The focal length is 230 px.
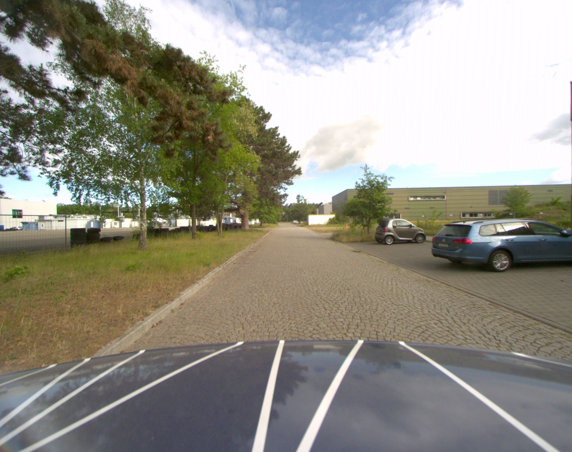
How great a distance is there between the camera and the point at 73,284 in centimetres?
518

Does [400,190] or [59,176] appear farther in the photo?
[400,190]

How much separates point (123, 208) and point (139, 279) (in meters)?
8.03

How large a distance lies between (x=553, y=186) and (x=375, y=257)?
95190 millimetres

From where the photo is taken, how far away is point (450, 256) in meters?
7.13

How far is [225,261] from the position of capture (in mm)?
9171

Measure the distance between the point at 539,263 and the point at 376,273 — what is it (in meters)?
4.32

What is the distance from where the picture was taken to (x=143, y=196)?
35.6 ft

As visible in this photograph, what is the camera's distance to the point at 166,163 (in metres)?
5.93

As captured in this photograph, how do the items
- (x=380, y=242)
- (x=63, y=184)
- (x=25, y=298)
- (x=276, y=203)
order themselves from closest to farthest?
1. (x=25, y=298)
2. (x=63, y=184)
3. (x=380, y=242)
4. (x=276, y=203)

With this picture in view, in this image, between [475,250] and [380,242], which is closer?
[475,250]

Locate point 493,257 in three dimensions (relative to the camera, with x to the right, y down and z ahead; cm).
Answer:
(575, 87, 655)

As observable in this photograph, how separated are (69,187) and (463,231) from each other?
13.6 metres

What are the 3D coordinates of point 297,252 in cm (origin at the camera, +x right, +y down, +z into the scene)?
(60, 139, 1212)

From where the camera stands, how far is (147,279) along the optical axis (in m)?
5.24

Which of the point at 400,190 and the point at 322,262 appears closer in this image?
the point at 322,262

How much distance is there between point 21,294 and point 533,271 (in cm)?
1285

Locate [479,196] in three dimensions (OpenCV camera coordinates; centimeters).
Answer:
(5668, -865, 6911)

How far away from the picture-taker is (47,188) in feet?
27.9

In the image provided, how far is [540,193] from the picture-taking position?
227 feet

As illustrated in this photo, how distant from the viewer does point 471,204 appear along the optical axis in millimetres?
69185

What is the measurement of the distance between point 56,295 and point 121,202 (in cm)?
758

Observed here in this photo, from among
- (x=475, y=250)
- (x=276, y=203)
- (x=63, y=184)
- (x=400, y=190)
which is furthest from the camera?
(x=400, y=190)
